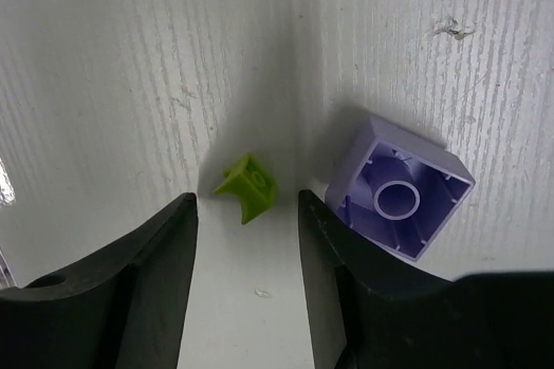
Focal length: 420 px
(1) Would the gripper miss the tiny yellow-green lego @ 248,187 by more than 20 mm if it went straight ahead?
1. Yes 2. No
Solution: 2
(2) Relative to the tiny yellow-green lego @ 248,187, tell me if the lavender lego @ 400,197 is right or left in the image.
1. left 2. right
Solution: 2
